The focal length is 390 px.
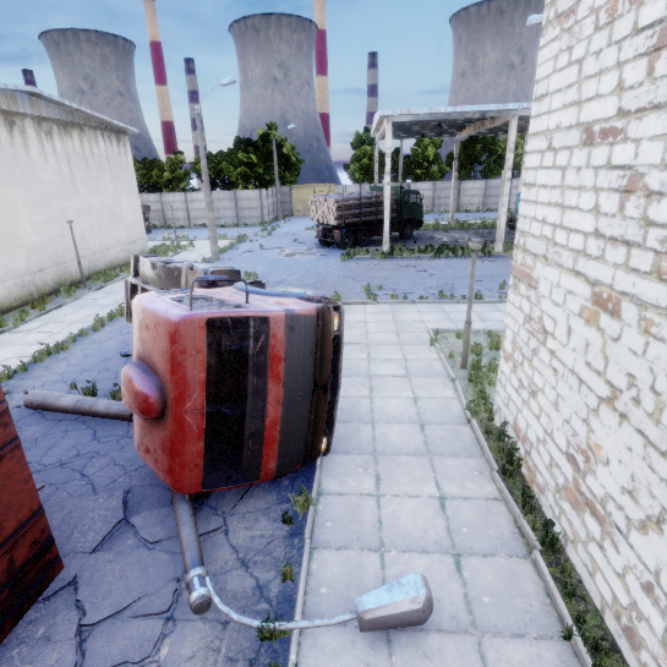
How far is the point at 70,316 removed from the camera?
1534 cm

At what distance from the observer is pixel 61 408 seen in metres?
8.74

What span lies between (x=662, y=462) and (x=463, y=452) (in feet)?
12.8

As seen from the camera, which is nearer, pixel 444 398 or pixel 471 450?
pixel 471 450

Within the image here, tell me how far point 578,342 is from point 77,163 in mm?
23756

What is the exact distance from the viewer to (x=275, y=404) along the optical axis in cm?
618

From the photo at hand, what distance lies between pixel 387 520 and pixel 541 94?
6.91 meters

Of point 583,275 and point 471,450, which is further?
point 471,450

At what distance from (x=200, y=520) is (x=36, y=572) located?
2.04 meters

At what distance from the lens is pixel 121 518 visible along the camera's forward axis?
611 cm

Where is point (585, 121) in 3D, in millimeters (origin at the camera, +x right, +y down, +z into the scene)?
(3118, -2635, 4807)

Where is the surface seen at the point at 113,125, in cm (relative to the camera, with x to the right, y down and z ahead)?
(-1306, -1236, 2214)

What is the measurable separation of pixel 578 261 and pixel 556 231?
74cm

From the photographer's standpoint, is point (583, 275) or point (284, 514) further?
point (284, 514)

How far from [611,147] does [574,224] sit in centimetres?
102

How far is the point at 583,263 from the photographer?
4978mm

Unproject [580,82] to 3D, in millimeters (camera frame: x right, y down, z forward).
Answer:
(3119, -3182, 4873)

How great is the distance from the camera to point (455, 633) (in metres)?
4.72

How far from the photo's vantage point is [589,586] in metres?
5.12

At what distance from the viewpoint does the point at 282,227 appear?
3972cm

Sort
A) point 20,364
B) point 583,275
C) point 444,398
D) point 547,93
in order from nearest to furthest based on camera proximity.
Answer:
point 583,275
point 547,93
point 444,398
point 20,364

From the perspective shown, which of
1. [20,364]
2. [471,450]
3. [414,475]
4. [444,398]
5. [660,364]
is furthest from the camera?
[20,364]

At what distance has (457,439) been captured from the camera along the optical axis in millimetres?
7877
